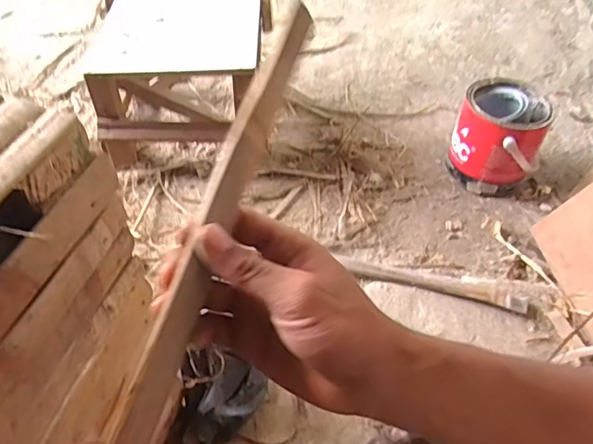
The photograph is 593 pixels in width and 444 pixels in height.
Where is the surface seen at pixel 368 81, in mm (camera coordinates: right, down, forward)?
(166, -327, 1183)

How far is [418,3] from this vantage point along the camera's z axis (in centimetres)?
142.2

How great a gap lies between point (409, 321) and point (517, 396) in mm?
477

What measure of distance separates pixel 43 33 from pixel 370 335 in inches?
52.46

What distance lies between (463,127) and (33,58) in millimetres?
995

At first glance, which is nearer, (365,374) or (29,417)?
(365,374)

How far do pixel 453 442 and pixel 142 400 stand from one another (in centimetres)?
16.8

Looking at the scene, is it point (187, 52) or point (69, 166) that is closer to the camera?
point (69, 166)

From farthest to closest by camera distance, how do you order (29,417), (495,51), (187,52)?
(495,51), (187,52), (29,417)

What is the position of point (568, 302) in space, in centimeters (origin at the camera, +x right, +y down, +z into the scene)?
(39.8, 11.8, 75.9)

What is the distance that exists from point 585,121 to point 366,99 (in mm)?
470

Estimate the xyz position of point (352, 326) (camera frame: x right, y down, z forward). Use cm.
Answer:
(2.8, 5.1, 25.2)

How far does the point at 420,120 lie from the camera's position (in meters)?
1.095

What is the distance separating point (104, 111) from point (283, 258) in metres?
0.705

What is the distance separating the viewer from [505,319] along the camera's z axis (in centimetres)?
75.1

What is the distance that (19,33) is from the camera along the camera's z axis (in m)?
1.266

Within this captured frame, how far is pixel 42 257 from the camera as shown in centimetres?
28.8

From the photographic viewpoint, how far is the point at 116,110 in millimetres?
884

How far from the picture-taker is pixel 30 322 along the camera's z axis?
297 mm

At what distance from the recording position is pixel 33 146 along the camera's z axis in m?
0.279

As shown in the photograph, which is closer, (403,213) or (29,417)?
(29,417)

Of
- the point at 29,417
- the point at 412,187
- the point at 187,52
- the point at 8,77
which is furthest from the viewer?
the point at 8,77

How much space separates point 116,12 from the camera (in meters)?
0.963
